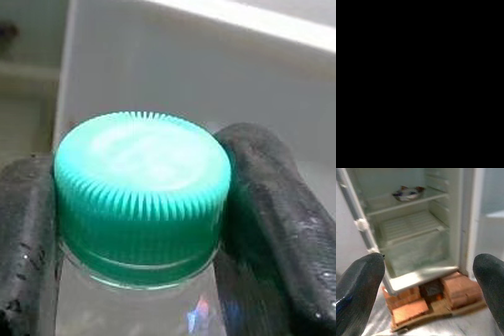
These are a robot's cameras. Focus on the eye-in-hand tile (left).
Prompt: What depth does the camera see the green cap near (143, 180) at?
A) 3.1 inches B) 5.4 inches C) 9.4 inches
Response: A

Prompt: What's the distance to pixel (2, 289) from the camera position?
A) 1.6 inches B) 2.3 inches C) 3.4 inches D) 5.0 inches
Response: B

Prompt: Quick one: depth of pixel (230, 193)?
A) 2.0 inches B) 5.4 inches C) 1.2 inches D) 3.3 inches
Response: D

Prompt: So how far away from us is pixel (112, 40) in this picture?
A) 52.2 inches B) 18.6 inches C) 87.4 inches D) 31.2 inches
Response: B

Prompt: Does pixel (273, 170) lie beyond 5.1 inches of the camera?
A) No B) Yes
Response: A

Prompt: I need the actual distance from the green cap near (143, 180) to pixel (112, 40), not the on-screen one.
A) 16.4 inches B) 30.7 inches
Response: A

